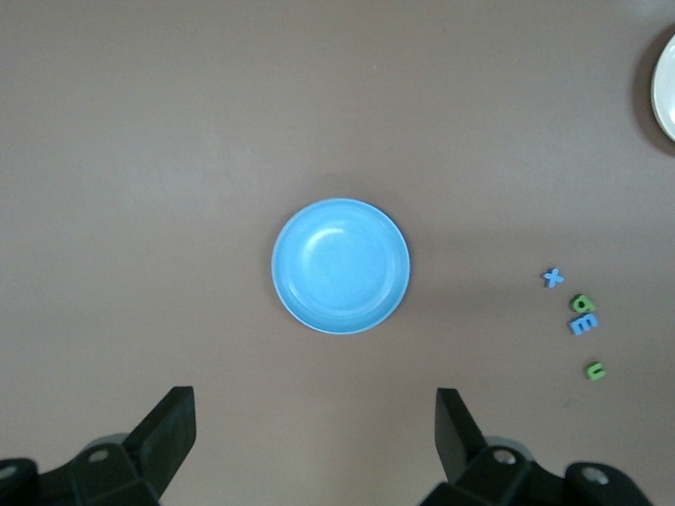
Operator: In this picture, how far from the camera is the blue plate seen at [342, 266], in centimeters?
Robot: 62 centimeters
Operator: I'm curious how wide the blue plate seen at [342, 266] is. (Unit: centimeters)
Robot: 20 centimeters
